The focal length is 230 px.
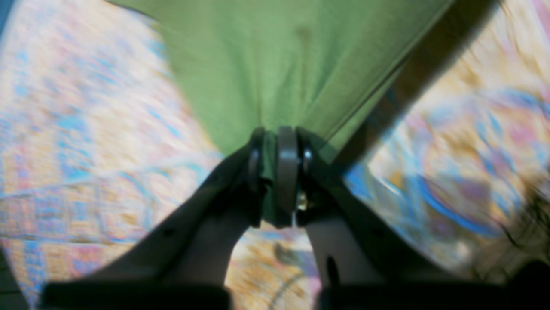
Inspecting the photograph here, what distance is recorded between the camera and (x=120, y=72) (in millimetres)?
297

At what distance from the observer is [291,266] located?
19.4 centimetres

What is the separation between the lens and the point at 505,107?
140 mm

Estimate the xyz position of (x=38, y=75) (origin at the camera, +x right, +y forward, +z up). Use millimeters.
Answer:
(-424, 403, 144)

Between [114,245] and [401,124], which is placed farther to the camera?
[114,245]

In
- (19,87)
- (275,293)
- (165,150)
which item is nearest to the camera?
(275,293)

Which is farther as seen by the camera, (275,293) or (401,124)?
(275,293)

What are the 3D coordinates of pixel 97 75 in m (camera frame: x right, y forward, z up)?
(-0.250, 0.318, 0.113)

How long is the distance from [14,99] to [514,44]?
0.743m

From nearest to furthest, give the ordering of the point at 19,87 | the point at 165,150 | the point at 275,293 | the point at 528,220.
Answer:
the point at 528,220 → the point at 275,293 → the point at 165,150 → the point at 19,87

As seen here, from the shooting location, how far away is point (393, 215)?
0.165 meters

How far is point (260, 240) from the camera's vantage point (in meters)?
0.207

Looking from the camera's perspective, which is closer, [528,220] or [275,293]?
[528,220]

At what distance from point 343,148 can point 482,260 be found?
0.110 meters

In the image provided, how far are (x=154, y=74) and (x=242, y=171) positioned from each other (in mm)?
242

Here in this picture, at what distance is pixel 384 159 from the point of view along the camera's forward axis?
0.167 meters

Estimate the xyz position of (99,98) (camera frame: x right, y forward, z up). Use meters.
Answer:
(-0.246, 0.316, 0.081)

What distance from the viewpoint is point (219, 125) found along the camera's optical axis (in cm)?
20.9

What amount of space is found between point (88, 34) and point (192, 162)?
276mm

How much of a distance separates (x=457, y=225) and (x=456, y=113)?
2.85 inches

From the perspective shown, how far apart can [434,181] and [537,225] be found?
0.057m

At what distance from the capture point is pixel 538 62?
5.25 inches

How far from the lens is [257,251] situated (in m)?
0.209
